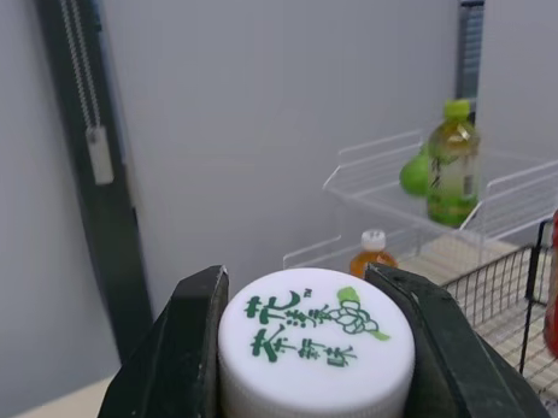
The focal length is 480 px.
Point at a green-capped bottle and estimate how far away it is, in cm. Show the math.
Position in the image: (453, 142)
Opposite edges: (451, 225), (454, 100)
Apparent size = sqrt((454 - 451)^2 + (225 - 100)^2) = 125 px
Actual size ≈ 15.7 cm
Depth = focal length * actual size / apparent size = 480 * 15.7 / 125 = 60.3 cm
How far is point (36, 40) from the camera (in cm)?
60.3
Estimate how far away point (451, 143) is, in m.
0.580
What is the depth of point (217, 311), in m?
0.081
